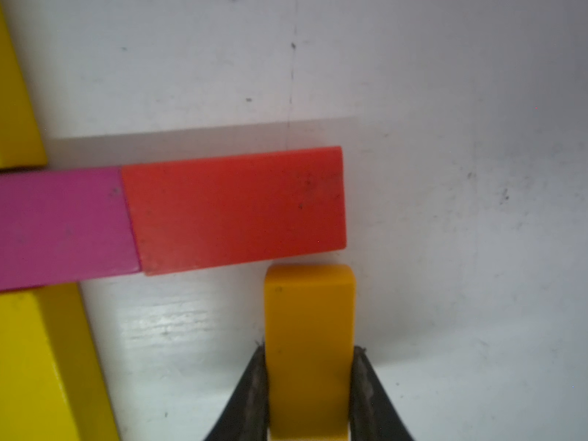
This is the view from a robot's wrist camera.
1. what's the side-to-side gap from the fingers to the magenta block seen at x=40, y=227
Left: 2.6 in.
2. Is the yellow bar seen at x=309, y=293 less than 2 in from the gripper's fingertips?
Yes.
